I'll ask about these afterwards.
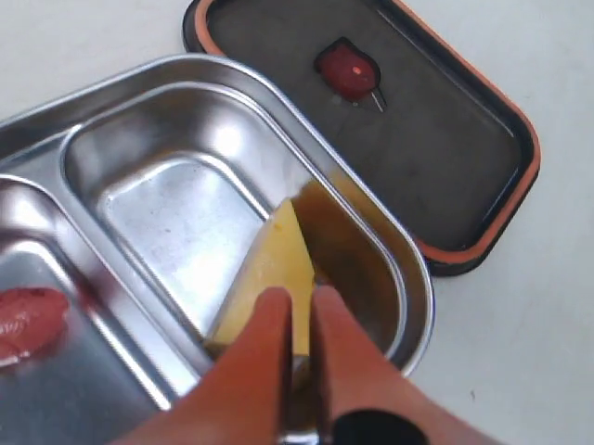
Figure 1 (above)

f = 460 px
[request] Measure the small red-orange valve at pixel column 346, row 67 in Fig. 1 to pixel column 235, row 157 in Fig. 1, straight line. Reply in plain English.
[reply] The distance from the small red-orange valve at pixel column 346, row 67 in Fig. 1 to pixel column 235, row 157 in Fig. 1 is 102 millimeters.
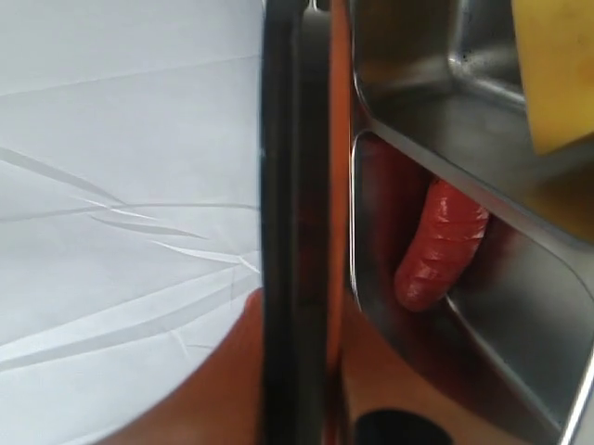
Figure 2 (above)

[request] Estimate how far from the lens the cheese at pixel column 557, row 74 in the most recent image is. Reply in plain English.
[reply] Seen from the camera, the cheese at pixel column 557, row 74 in the most recent image lies at a depth of 115 millimeters.
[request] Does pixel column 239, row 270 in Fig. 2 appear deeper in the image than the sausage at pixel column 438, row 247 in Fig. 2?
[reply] Yes
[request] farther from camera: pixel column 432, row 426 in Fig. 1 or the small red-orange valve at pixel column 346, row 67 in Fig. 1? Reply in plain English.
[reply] Checking pixel column 432, row 426 in Fig. 1 against the small red-orange valve at pixel column 346, row 67 in Fig. 1, the farther from the camera turns out to be the small red-orange valve at pixel column 346, row 67 in Fig. 1.
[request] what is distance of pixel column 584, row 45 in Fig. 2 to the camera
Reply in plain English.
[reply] Measured from the camera, pixel column 584, row 45 in Fig. 2 is 108 millimeters away.
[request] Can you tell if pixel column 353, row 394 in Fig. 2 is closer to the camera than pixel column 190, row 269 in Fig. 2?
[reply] Yes
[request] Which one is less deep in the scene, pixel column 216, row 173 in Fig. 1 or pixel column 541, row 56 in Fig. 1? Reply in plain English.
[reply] For pixel column 216, row 173 in Fig. 1 versus pixel column 541, row 56 in Fig. 1, closer to the camera is pixel column 216, row 173 in Fig. 1.
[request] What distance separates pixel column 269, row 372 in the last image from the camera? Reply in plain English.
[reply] Pixel column 269, row 372 in the last image appears at a camera distance of 78 millimeters.
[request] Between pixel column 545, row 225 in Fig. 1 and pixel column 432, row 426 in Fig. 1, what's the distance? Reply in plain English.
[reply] The real-world distance between pixel column 545, row 225 in Fig. 1 and pixel column 432, row 426 in Fig. 1 is approximately 267 millimeters.
